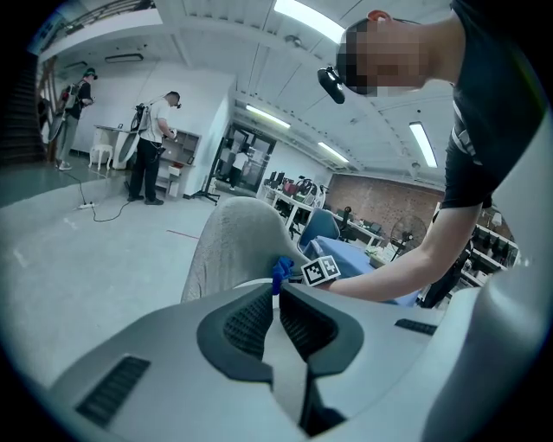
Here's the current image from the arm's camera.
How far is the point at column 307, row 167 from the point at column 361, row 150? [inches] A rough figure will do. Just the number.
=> 81
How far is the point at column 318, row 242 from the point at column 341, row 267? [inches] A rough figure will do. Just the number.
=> 9
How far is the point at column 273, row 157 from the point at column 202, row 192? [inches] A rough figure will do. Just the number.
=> 111
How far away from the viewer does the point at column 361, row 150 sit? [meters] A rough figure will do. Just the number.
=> 3.32
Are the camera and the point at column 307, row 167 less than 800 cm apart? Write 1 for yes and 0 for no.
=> 1
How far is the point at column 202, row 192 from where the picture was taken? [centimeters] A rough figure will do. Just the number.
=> 305
